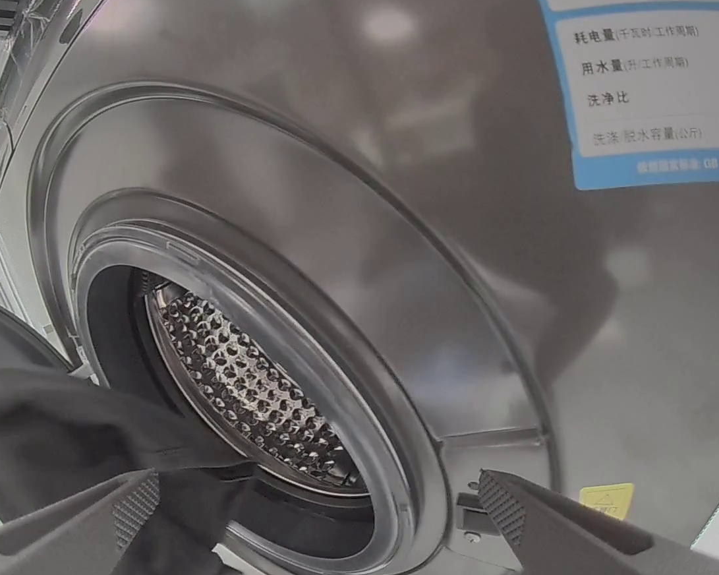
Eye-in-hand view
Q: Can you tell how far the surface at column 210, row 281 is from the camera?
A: about 154 millimeters
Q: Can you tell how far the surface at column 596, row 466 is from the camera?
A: about 112 millimeters
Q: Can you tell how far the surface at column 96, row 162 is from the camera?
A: about 165 millimeters
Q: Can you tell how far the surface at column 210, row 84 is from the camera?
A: about 111 millimeters
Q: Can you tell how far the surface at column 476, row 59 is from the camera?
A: about 78 millimeters
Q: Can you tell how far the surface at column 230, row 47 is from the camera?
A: about 100 millimeters
